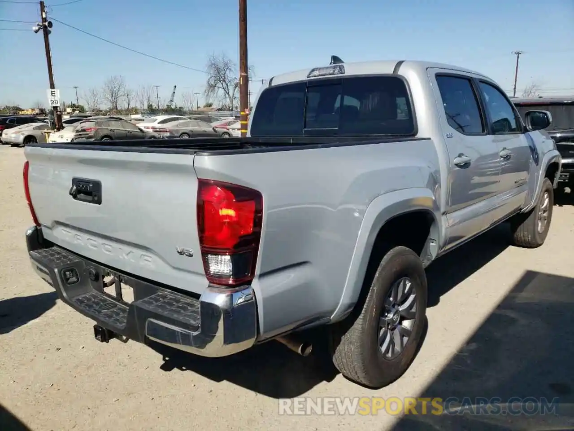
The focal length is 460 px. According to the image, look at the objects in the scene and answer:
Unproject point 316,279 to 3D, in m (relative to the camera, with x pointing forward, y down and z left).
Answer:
(2.30, 0.32, -0.15)

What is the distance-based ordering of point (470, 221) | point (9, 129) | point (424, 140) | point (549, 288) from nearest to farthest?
point (424, 140), point (470, 221), point (549, 288), point (9, 129)

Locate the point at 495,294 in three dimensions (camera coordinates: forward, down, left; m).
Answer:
(4.45, 0.76, -2.00)

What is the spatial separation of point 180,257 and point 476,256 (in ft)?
14.9

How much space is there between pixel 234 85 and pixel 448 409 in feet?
184

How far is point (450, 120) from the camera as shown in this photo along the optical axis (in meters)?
3.52

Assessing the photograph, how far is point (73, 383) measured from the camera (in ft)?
9.96

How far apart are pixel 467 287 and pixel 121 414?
3.39 meters

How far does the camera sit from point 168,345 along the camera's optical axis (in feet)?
6.97

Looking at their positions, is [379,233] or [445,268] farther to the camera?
[445,268]

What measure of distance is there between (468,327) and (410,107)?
6.03 feet

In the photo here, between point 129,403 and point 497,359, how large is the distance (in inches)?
98.3

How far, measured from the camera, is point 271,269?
2090 millimetres

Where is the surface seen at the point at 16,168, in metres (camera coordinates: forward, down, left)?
(14.37, -1.45, 8.38)

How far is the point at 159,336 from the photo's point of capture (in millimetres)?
2125

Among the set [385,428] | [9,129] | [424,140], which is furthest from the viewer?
[9,129]

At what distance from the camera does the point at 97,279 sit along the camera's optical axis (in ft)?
8.78

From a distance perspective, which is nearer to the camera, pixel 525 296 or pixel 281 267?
pixel 281 267

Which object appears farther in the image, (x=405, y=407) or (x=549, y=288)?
(x=549, y=288)

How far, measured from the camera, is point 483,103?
410cm

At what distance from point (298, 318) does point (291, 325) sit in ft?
0.16

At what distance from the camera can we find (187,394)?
293 centimetres

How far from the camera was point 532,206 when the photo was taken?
5.30m
